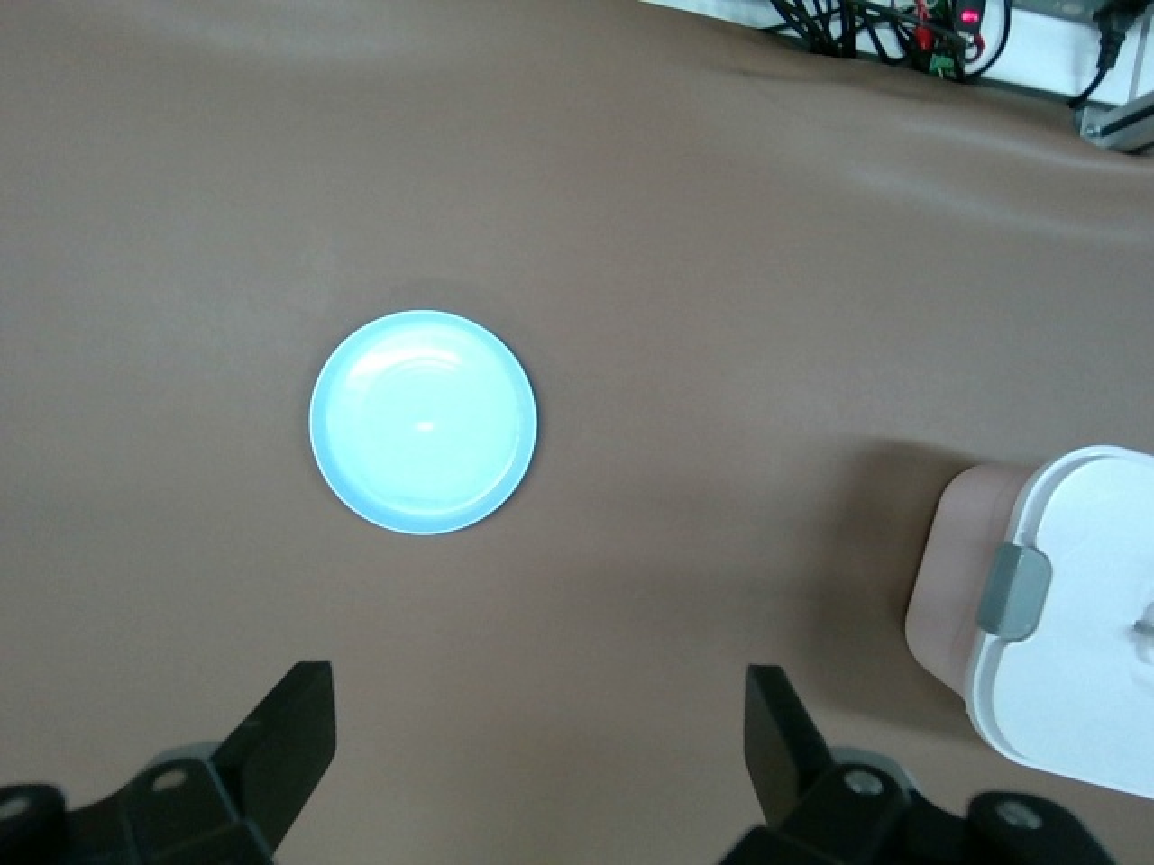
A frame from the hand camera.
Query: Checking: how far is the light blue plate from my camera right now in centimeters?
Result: 58.6cm
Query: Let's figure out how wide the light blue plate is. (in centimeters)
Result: 18.5cm
